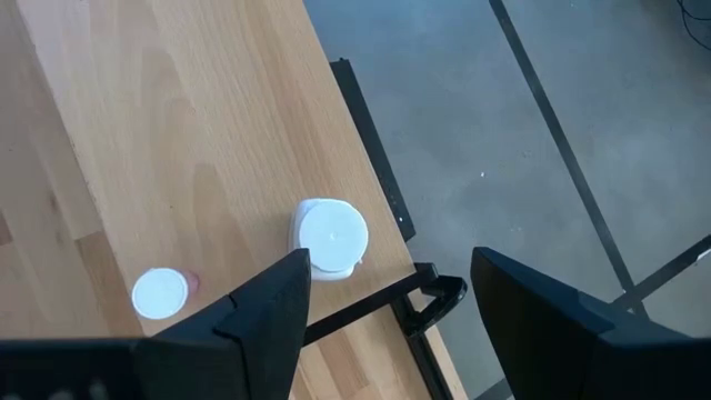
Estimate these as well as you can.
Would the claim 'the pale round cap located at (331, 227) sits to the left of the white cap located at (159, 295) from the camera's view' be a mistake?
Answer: yes
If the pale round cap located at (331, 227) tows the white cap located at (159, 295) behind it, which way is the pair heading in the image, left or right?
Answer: right
